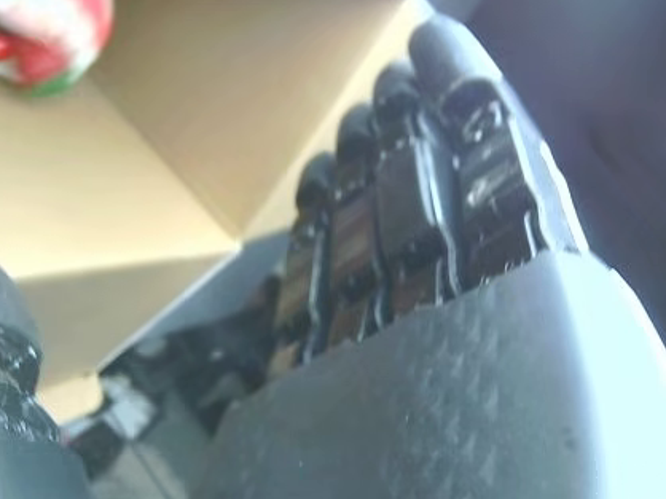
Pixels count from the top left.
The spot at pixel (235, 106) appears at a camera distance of 26cm.
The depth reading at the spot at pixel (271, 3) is 25cm.
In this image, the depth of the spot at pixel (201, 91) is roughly 27cm.
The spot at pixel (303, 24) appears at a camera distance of 24cm.
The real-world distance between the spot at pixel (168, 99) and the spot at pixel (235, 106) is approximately 5cm.
